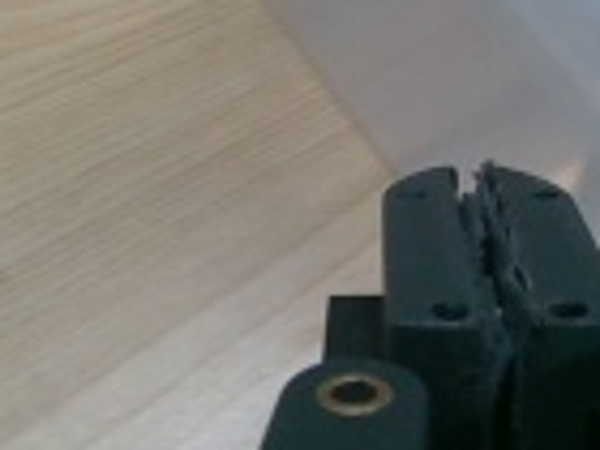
From point (15,169), how far is point (53,340) (centimeters)?
Answer: 4.4
Which is the more faraway one, point (362,392) or point (15,169)?
Answer: point (15,169)
What is the Euclidean distance between point (263,156) and point (516,396) (centimeters)?
Answer: 15.2
If you measured from the camera, would point (400,289) or point (263,156) be closer?
Answer: point (400,289)
